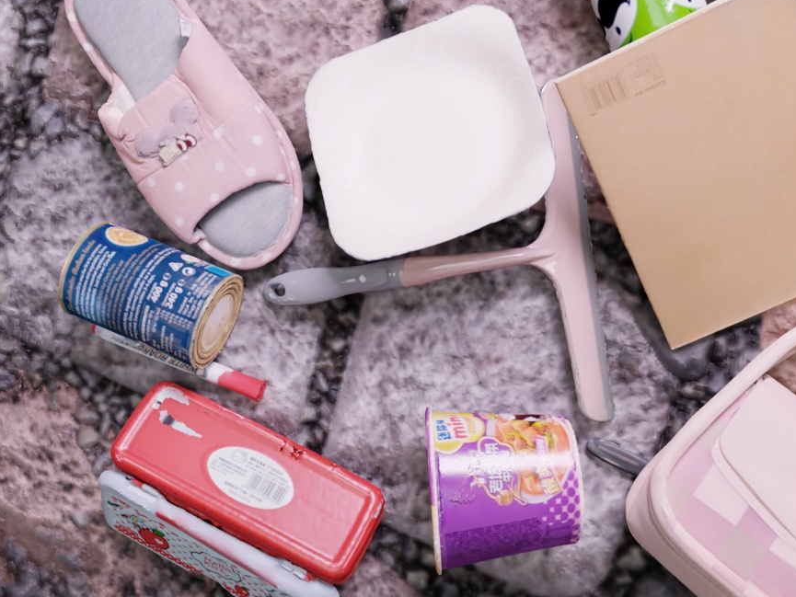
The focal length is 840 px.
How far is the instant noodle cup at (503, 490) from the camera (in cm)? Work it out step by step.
Endpoints: (439, 411), (439, 572)
Actual span: about 10.9 cm
Span in the image = 572 - 411 = 161 px
Depth = focal length * actual span / span in the image = 840 * 10.9 / 161 = 56.9 cm
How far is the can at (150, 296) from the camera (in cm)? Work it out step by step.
Endpoints: (66, 257), (232, 328)
Actual span: about 13.3 cm
Span in the image = sqrt((232 - 66)^2 + (328 - 257)^2) = 181 px
Depth = focal length * actual span / span in the image = 840 * 13.3 / 181 = 61.7 cm
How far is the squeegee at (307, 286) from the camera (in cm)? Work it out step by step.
Endpoints: (264, 288), (596, 288)
Actual span: about 23.8 cm
Span in the image = 596 - 264 = 332 px
Depth = focal length * actual span / span in the image = 840 * 23.8 / 332 = 60.2 cm
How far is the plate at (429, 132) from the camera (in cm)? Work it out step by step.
Endpoints: (319, 181), (541, 100)
Actual span: about 16.6 cm
Span in the image = sqrt((541 - 319)^2 + (181 - 100)^2) = 236 px
Depth = focal length * actual span / span in the image = 840 * 16.6 / 236 = 59.1 cm
